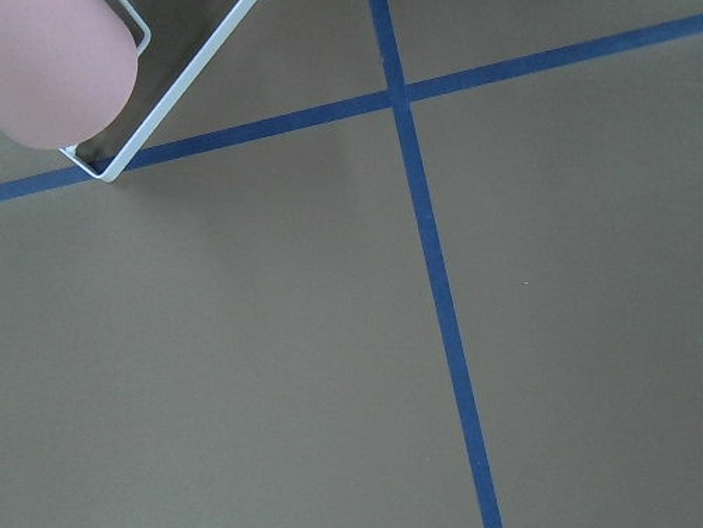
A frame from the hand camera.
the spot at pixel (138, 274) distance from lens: 371 millimetres.
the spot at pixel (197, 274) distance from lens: 369 millimetres.
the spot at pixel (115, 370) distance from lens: 370 millimetres.
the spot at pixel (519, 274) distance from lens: 358 millimetres.
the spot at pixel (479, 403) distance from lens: 358 millimetres.
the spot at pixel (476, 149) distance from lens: 361 millimetres.
